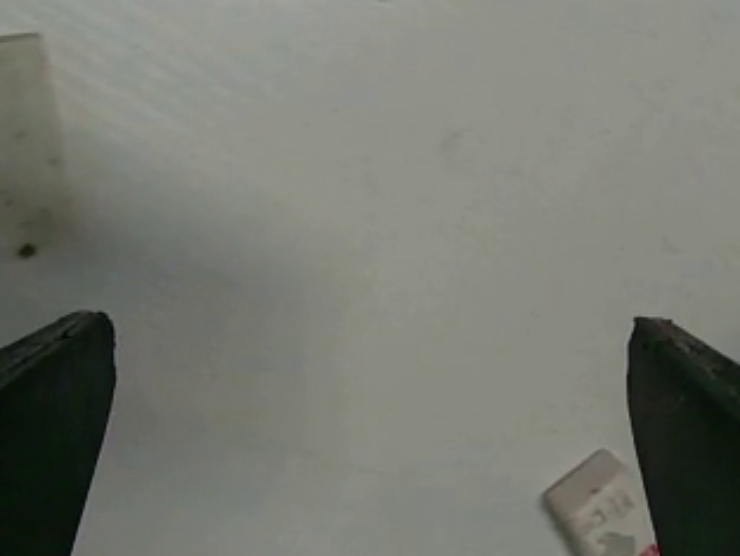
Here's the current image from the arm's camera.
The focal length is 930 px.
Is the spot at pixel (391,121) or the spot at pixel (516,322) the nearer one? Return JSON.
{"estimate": "spot at pixel (391,121)"}
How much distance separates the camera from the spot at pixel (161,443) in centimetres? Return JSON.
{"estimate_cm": 28.0}
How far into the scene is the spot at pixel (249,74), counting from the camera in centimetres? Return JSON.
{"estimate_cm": 24.9}
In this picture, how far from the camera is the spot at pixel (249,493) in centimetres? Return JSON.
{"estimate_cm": 29.9}
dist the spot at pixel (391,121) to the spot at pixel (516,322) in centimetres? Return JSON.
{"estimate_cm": 8.8}
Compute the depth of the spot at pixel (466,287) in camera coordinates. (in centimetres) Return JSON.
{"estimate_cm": 30.3}
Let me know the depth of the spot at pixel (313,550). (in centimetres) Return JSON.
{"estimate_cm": 31.8}
